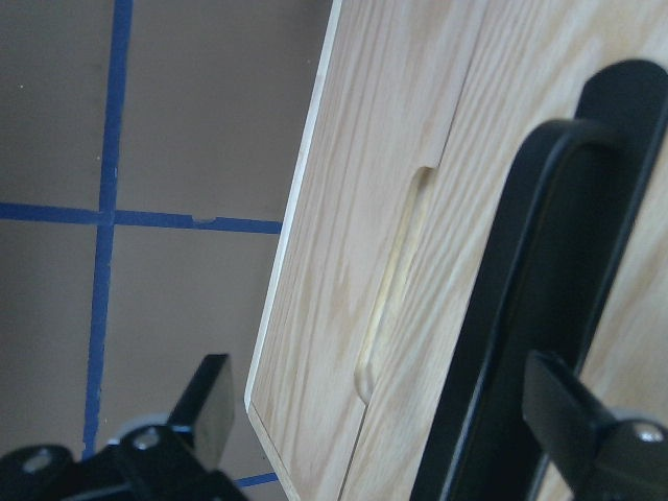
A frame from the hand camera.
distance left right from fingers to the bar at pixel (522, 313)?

0.04 m right

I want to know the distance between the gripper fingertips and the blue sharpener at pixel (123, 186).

not in this picture

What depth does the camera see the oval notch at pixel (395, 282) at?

approx. 0.24 m

